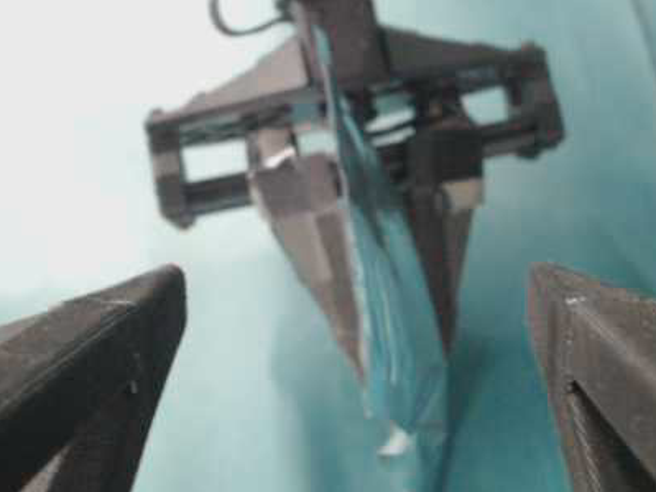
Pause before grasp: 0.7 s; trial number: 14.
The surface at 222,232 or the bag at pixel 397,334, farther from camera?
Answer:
the surface at 222,232
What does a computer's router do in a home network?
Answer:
A router directs data between the devices in the home and the internet.
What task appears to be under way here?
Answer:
A robot gripper seems to be handling or passing over a thin, shiny item.
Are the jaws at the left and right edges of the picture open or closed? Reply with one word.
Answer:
Open
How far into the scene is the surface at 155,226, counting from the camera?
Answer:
19 inches
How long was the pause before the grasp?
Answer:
The pause before the grasp was 0.7 s.
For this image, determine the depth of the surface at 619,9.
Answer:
20 inches
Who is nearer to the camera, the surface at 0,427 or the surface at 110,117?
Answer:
the surface at 0,427
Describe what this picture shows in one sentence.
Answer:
A dark mechanical gripper with a shiny blue strip of plastic-like material is seen over a teal surface, with another pair of dark jaws at the left and right edges.
